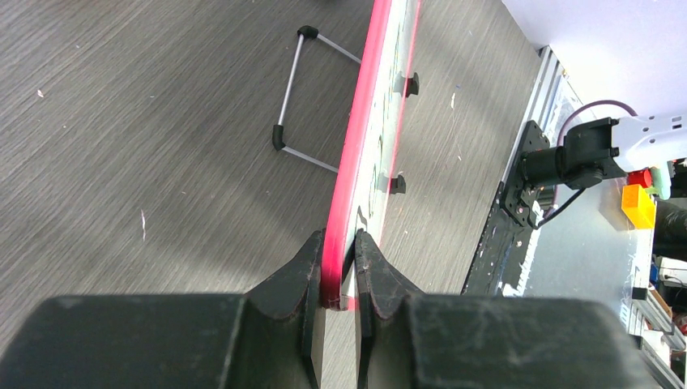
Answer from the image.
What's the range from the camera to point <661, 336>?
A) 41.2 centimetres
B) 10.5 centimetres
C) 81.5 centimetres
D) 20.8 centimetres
C)
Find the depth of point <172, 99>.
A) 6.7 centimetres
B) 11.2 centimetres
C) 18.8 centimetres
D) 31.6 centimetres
D)
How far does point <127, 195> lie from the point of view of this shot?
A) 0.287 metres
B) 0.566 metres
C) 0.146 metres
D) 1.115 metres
A)
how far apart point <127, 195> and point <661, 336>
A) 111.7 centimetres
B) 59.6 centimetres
A)
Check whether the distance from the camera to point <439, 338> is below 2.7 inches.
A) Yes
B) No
A)
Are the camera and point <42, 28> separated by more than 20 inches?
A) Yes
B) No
B)
